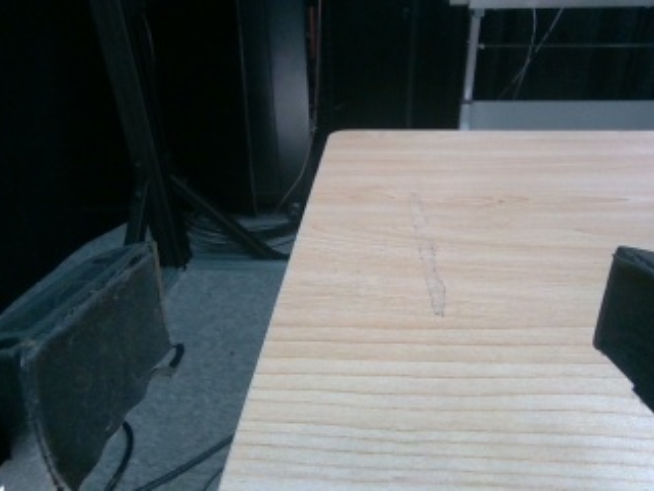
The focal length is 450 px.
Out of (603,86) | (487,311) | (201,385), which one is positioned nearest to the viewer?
(487,311)

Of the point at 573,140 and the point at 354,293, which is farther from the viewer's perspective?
the point at 573,140

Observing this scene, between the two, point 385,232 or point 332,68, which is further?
point 332,68

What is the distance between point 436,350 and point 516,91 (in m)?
2.006

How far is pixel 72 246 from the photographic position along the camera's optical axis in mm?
1399

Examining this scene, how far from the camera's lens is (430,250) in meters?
0.291

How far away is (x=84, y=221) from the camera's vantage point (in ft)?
4.723

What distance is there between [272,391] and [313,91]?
4.725 feet

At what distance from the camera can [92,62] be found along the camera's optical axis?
1.402 metres

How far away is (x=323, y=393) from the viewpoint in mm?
195

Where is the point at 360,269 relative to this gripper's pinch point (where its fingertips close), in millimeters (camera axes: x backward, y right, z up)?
(-163, 8, -7)

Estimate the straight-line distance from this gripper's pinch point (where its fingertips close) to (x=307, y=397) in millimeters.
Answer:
103

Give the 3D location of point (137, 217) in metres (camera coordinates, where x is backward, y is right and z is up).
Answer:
(-1.155, -0.486, 0.071)

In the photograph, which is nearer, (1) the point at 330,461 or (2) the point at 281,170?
(1) the point at 330,461

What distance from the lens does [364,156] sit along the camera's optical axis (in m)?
0.446

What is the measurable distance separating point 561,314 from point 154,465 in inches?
34.33

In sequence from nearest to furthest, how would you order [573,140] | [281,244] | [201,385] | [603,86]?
1. [573,140]
2. [201,385]
3. [281,244]
4. [603,86]

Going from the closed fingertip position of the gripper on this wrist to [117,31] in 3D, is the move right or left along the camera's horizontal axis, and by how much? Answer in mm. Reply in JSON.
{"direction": "left", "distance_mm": 491}

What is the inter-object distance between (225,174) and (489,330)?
1461mm

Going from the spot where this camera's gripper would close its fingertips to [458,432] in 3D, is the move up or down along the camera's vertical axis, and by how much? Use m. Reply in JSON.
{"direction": "down", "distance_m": 0.067}

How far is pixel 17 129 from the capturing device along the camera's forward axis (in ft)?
3.829

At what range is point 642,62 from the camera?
1.817 meters

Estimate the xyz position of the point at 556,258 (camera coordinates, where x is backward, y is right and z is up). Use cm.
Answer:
(-27.3, 14.4, -0.8)

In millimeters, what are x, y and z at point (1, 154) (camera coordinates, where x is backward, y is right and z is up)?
(-1132, -820, 229)

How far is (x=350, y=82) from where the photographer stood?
5.976ft

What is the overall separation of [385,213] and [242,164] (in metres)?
1.301

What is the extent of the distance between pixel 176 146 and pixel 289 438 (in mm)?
1506
